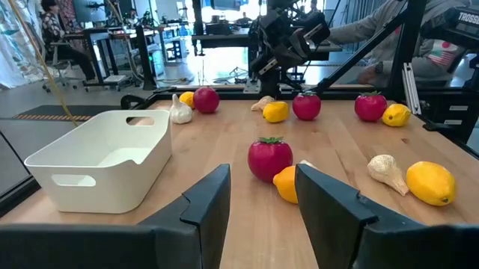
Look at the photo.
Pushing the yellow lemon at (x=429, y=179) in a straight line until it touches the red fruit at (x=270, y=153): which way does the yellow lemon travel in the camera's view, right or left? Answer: left
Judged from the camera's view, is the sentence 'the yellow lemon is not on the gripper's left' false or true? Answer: true
